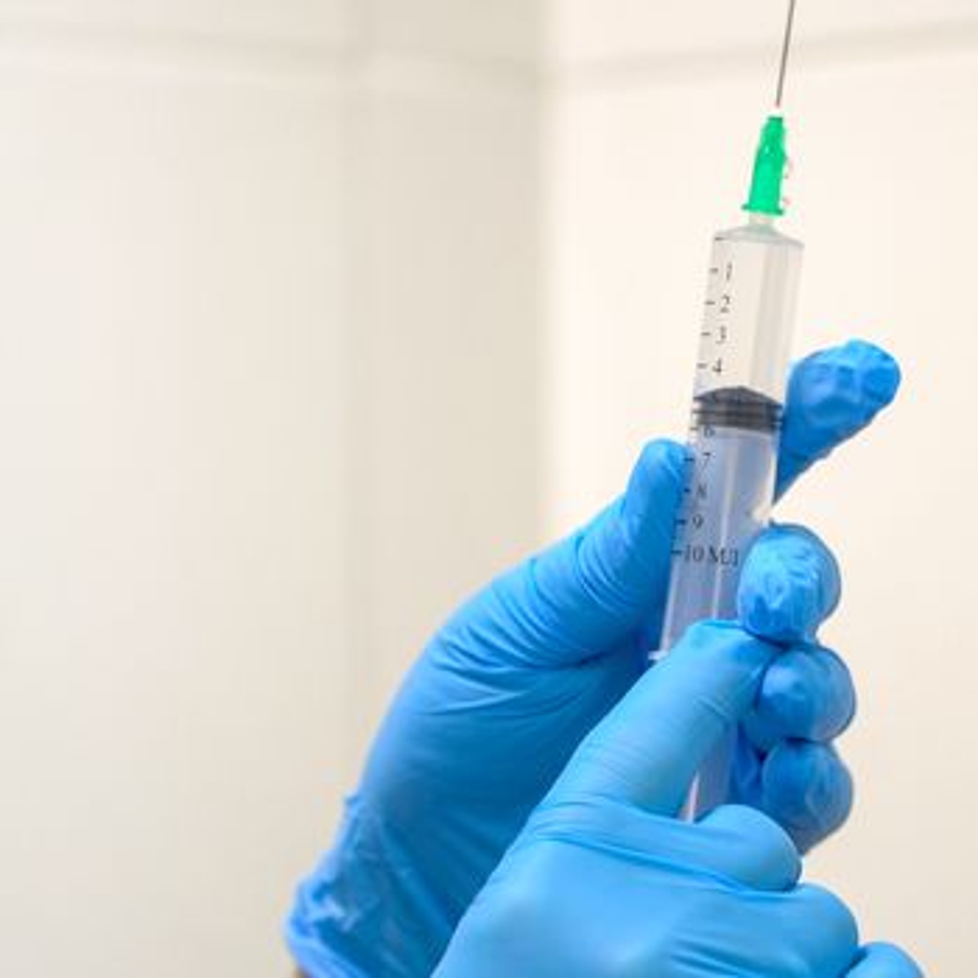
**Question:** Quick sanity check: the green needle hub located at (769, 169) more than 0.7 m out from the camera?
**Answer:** nope

